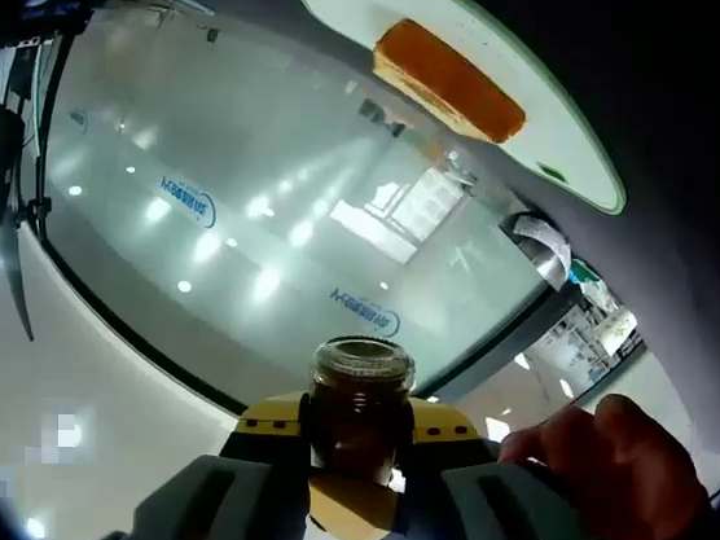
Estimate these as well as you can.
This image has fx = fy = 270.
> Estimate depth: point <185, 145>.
599 millimeters
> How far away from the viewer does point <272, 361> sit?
1006 millimeters
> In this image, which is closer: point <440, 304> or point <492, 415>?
point <440, 304>
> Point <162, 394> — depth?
1121 millimeters
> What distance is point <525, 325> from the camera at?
761 millimeters
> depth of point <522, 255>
701 millimeters
